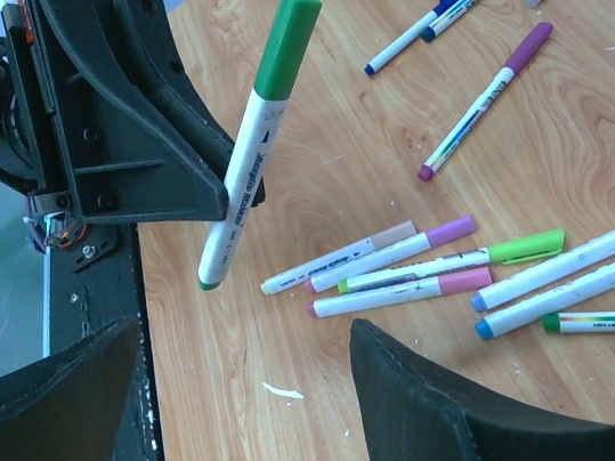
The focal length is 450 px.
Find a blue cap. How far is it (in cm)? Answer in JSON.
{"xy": [484, 330], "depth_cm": 26.1}
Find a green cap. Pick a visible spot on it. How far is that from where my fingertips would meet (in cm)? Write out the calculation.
Where the fingertips would meet: at (242, 329), depth ≈ 14.9 cm
Green cap: at (296, 16), depth ≈ 12.7 cm
Ahead = object depth − fingertip depth = 12.7 − 14.9 = -2.2 cm
Right of the fingertips ≈ 1.6 cm
Down from the fingertips ≈ -9.3 cm
Total distance = √(ahead² + right² + down²) = √((-2.2)² + 1.6² + (-9.3)²) = 9.7 cm
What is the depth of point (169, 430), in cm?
35.2
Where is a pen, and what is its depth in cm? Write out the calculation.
Location: (536, 37)
Opposite edges: (421, 178), (549, 23)
Apparent span = √((549 − 421)² + (178 − 23)²) = 201 px
True span ≈ 14.3 cm
Depth = focal length × true span / apparent span = 450 × 14.3 / 201 = 32.0 cm
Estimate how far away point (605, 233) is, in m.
0.258
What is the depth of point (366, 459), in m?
0.275
